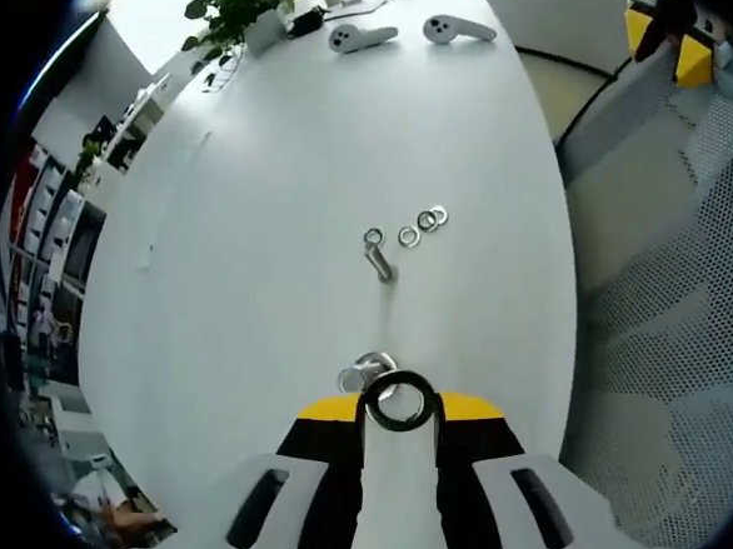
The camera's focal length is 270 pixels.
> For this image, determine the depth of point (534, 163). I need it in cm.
approximately 21.6 centimeters
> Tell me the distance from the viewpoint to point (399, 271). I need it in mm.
approximately 223 millimeters
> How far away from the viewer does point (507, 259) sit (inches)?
approximately 7.8 inches
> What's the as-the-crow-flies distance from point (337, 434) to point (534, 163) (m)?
approximately 0.286 meters
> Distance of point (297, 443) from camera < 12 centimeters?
yes
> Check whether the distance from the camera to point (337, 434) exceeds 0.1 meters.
no
